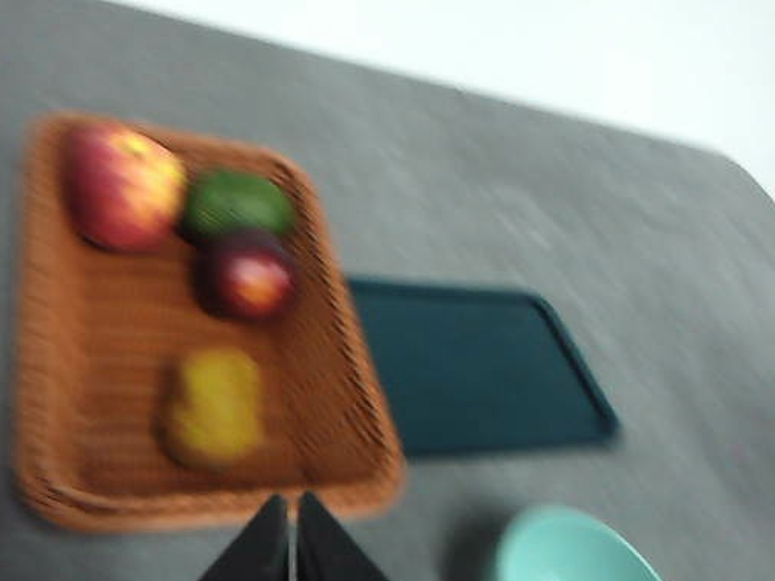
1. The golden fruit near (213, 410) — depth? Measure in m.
0.362 m
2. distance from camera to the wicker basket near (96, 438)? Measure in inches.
14.9 in
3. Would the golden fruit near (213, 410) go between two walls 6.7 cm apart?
yes
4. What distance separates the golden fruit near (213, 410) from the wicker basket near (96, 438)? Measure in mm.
69 mm
